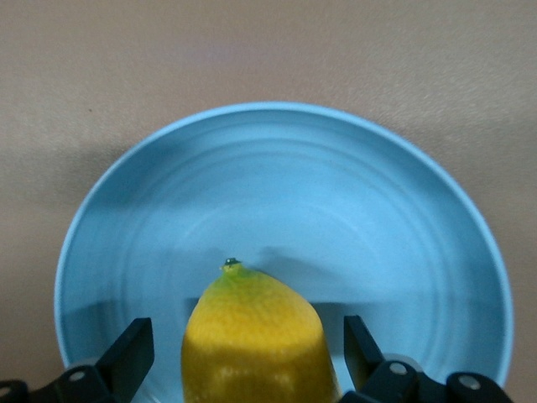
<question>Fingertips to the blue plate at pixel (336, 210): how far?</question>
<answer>71 mm</answer>
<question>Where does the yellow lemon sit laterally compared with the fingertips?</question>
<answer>right: 4 mm</answer>
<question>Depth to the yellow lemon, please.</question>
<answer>113 mm</answer>
